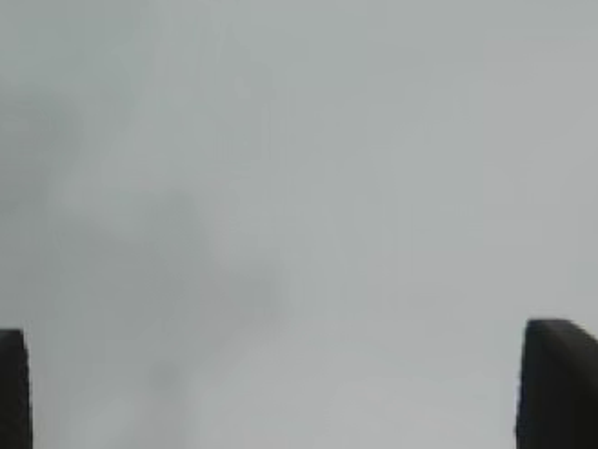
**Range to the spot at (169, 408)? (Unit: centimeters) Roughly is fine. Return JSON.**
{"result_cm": 32}

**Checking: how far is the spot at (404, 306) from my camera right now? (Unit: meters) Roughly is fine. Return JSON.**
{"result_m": 0.34}

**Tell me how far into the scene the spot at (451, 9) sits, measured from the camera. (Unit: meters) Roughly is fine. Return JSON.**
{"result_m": 0.42}

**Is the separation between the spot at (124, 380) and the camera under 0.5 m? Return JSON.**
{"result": true}

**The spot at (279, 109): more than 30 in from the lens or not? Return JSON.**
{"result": false}

